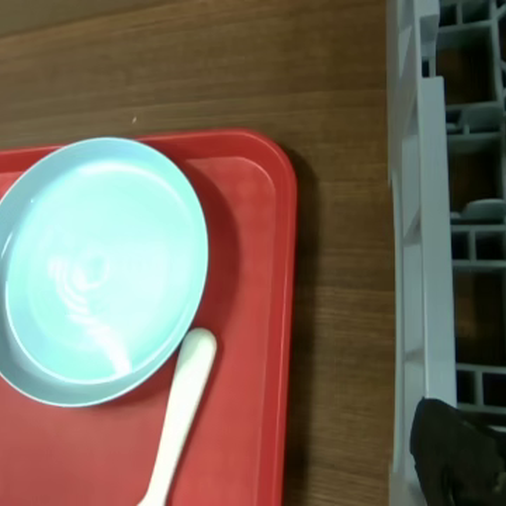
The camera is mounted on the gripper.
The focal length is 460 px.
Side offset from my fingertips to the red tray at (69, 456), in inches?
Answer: Left 3.3 inches.
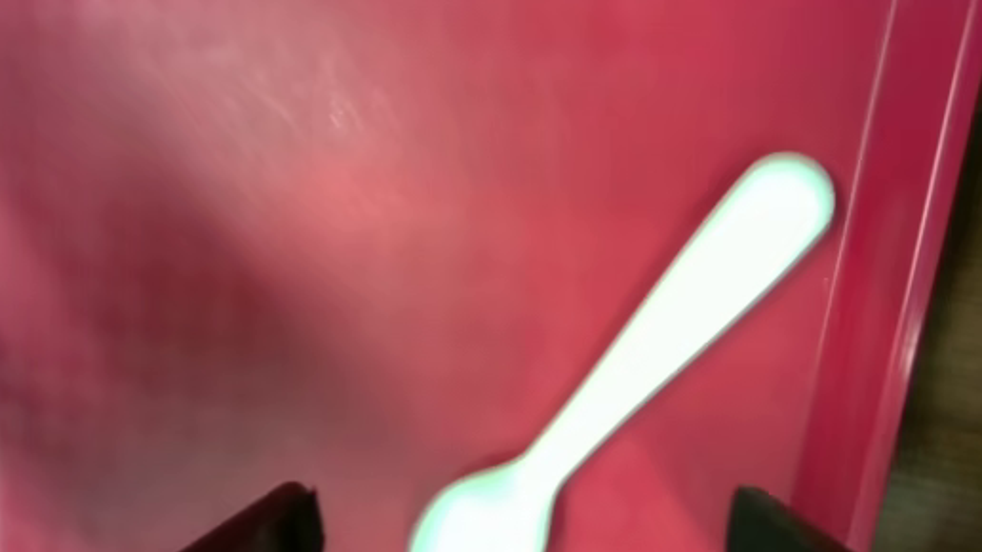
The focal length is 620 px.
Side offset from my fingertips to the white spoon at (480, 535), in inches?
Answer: Left 0.4 inches.
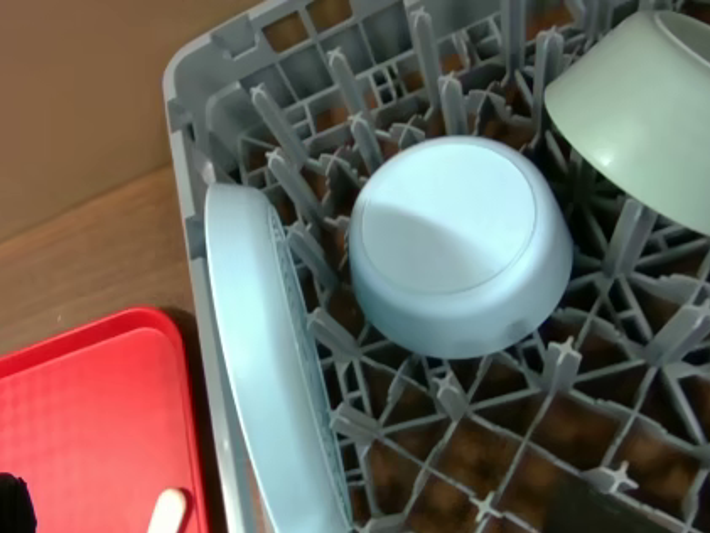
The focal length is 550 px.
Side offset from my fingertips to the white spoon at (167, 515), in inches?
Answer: Left 3.2 inches.
